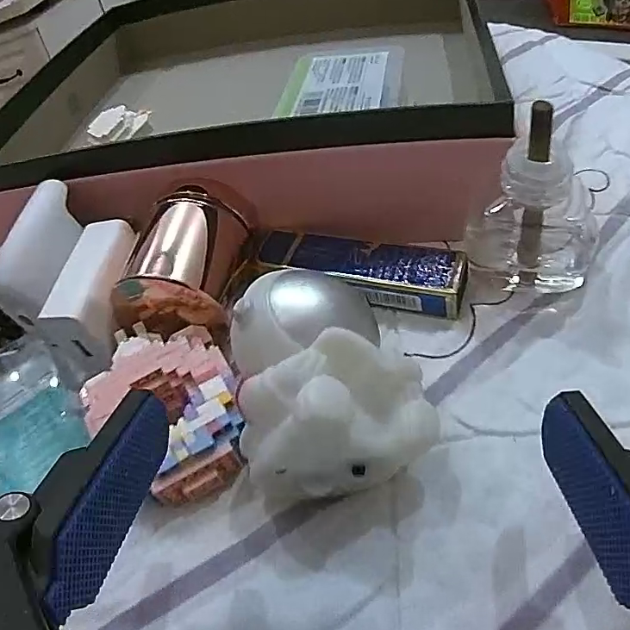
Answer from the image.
### Packing a shelf left to right in the order shown in the photo, does the pink block model go in before or after the white animal figurine?
before

### To set a block down between the white animal figurine and the pink block model in the image, which side of the white animal figurine should it go on, left or right?
left

### If you crop this photo a little at a time from the bottom edge, which of the silver dome or the white animal figurine gets cut off first?
the white animal figurine

